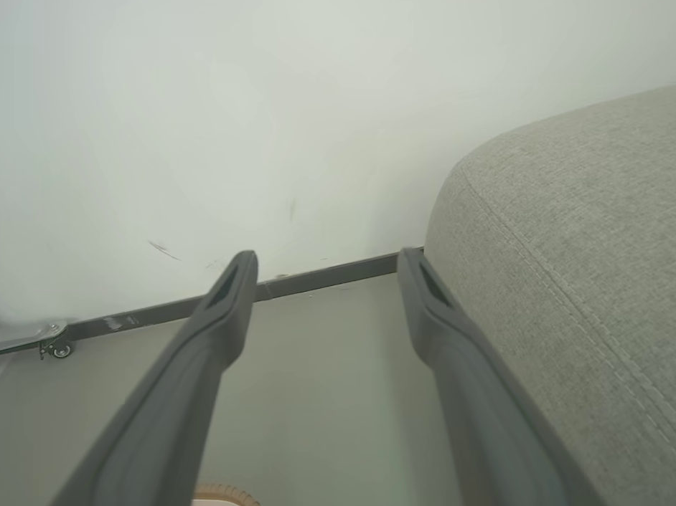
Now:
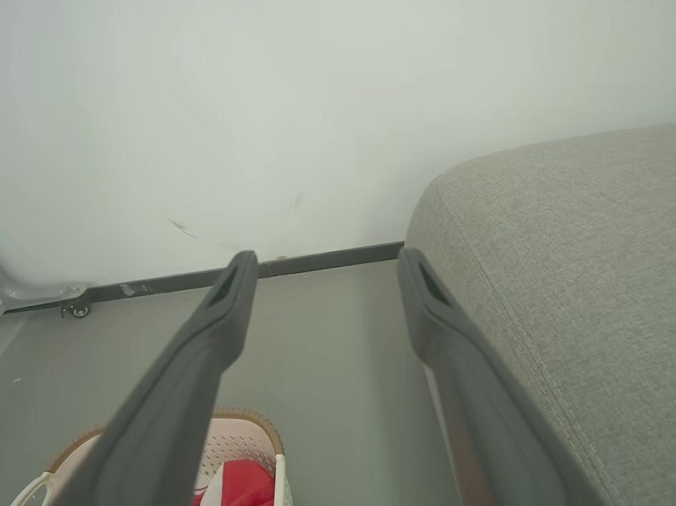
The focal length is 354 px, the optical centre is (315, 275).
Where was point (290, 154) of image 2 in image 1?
[279, 156]
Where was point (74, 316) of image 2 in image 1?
[56, 357]
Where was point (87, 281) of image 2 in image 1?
[67, 316]
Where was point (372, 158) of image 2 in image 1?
[373, 153]
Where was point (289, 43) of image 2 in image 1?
[265, 23]
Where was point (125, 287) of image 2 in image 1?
[109, 320]
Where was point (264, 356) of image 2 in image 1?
[264, 394]
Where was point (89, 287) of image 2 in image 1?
[69, 323]
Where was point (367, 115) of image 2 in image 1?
[363, 102]
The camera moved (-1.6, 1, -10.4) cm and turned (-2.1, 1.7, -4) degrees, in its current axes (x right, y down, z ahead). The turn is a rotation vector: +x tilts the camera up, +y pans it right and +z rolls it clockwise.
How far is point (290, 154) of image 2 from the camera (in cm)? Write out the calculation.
Match in image 1: (279, 156)
Lens distortion: small
Corrected for the turn = (279, 156) rotated by (2.1, -1.7, 4) degrees = (277, 138)
Parallax in y = 138 - 154 = -16 px
Pixels from centre = 138 - 275 = -137 px
Depth = (focal length × move down - pixels from centre × move ahead) / parallax = (354 × 1 - (-137) × (-10.4)) / (-16) = (354 - 1424.8) / (-16) = -1070.8 / (-16) = 66.9 cm
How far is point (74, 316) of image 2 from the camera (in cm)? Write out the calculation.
Match in image 1: (56, 357)
Lens distortion: too large to triangulate
Depth by eye ≈ 87.2 cm
